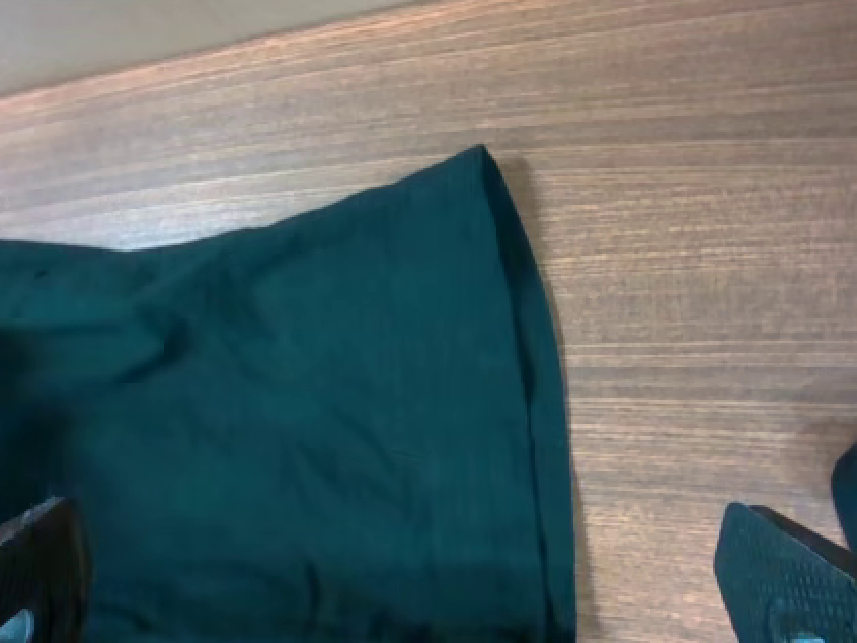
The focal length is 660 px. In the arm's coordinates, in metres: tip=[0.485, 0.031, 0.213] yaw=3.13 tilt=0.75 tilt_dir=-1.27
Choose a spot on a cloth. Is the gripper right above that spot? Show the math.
Cloth: at (276, 388)
Where the gripper would land: (552, 500)
Gap right in the picture ≈ -0.145 m
Gap up in the picture ≈ 0.055 m
Picture right, in the arm's axes = (cos(yaw), sin(yaw)) = (cos(3.13), sin(3.13)) = (-1.000, 0.012)
Picture up, in the arm's axes = (-sin(yaw), cos(yaw)) = (-0.012, -1.000)
Move = gap right · picture right + gap up · picture up = -0.145 · (-1.000, 0.012) + 0.055 · (-0.012, -1.000) = (0.144, -0.057) m
Goal = tip + move = (0.485, 0.031) + (0.144, -0.057) = (0.629, -0.026) m
Length of the move = √(0.144² + (-0.057)²) = 0.155 m
Lined up (within 0.02 m)? 0.155 ≥ 0.02, so no
